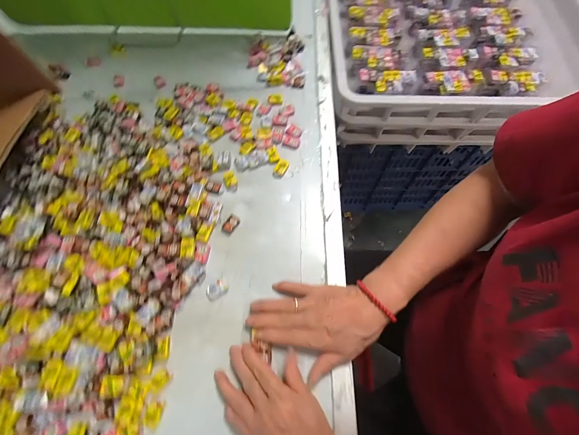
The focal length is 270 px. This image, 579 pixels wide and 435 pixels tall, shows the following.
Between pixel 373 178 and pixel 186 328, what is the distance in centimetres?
75.5

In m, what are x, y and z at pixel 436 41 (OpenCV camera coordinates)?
(0.350, -0.418, 0.651)

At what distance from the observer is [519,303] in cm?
21.6

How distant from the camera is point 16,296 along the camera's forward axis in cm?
34.0

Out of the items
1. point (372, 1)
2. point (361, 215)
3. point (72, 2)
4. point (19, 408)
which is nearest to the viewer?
point (19, 408)

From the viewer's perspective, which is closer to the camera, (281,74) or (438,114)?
(281,74)

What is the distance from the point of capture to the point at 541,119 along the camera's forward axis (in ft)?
0.843

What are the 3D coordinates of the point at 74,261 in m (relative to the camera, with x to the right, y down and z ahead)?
(-0.279, 0.058, 0.356)

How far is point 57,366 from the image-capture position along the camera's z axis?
30.9 centimetres

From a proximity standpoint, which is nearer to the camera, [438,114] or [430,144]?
[438,114]

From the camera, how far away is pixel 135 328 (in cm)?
33.6

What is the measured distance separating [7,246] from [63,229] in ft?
0.307

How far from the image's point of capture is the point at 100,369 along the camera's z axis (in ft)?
1.050

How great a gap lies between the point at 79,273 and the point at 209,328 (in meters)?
0.180

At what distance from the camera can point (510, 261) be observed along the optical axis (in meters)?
0.233

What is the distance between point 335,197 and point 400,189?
71.1 centimetres

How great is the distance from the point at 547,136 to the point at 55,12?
93.6cm

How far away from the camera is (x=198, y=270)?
0.365 meters

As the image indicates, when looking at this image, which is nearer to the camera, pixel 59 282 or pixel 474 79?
pixel 59 282

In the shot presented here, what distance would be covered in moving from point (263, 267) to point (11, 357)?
0.301m

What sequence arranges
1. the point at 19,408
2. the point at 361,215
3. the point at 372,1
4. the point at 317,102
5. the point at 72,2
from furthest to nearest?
the point at 361,215 > the point at 372,1 > the point at 72,2 > the point at 317,102 > the point at 19,408

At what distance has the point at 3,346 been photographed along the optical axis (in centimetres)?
32.1

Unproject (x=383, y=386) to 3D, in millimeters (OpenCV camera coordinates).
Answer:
(160, 288, 467)
